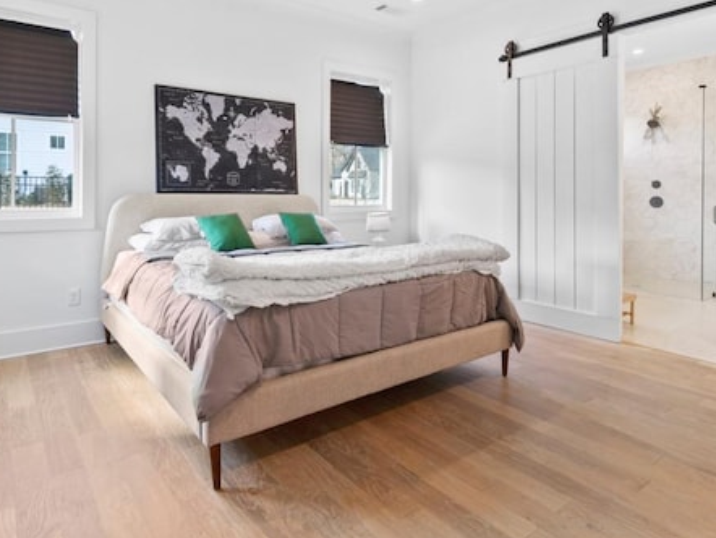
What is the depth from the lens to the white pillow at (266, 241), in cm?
361.8
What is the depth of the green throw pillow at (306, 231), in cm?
366.8
